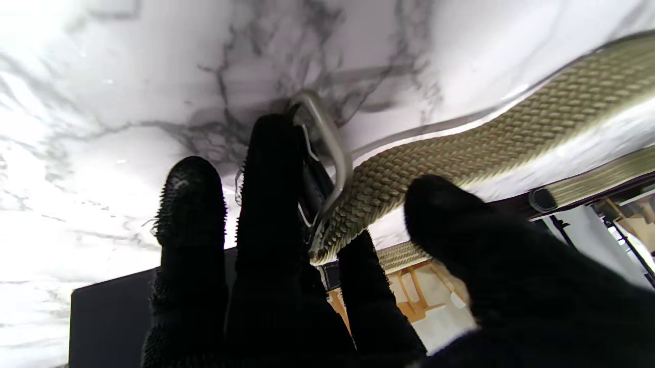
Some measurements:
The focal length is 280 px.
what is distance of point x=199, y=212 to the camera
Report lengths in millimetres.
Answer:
About 88 millimetres from the camera.
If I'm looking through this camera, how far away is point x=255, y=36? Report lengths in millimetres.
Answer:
Approximately 76 millimetres.
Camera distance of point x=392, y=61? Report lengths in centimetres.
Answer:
Estimated at 9.9 centimetres.
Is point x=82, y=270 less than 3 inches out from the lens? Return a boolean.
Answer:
false
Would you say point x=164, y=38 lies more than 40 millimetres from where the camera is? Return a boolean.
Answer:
true
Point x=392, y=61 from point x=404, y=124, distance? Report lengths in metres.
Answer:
That's roughly 0.043 metres.
